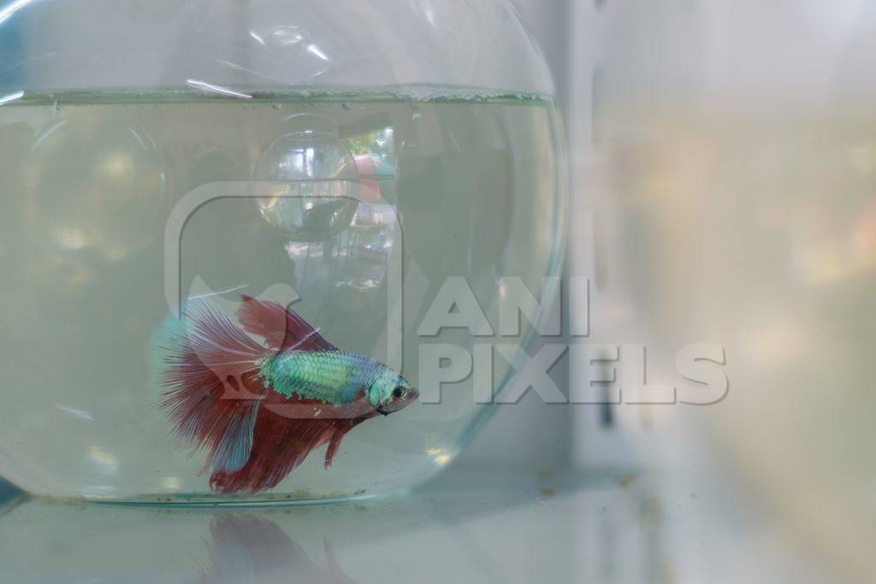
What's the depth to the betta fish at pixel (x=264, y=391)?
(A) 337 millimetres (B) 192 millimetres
A
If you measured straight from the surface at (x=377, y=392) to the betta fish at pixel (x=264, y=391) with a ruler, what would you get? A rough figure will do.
26 millimetres
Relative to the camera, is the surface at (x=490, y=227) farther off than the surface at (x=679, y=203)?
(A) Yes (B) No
B
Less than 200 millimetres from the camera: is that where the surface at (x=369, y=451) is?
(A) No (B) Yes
A
